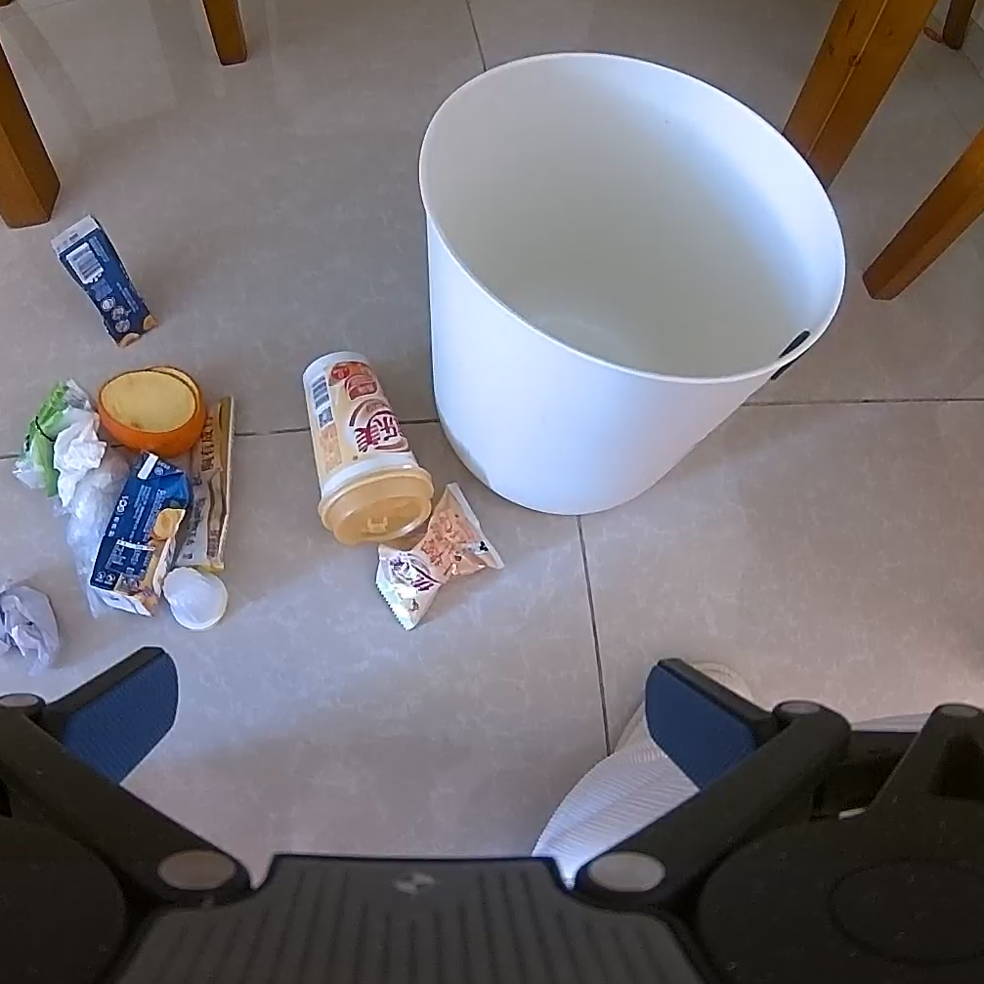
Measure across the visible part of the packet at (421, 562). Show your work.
True span ≈ 8.2 cm
Endpoints: (380, 591), (478, 523)
Span in pixels = √((478 - 380)² + (591 - 523)²) = 119 px
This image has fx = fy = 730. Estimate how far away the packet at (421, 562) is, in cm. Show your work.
Depth = focal length × true span / span in pixels = 730 × 8.2 / 119 = 50.3 cm
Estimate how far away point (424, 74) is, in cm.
68.0
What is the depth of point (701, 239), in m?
0.386
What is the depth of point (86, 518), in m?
0.474
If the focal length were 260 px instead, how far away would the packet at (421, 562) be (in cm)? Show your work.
Depth = focal length × true span / span in pixels = 260 × 8.2 / 119 = 17.9 cm
